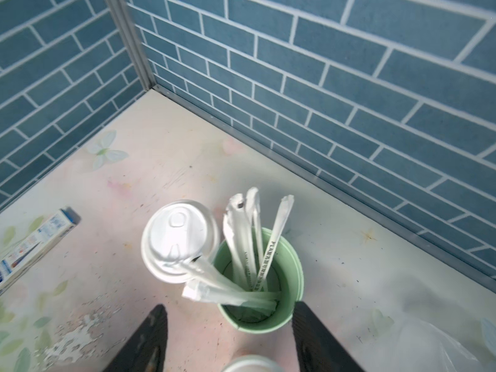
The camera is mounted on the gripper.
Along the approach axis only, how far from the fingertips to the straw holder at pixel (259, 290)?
148 millimetres.

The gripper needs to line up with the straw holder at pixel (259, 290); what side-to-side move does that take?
Right: 48 millimetres.

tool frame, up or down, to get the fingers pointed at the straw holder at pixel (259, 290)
Down.

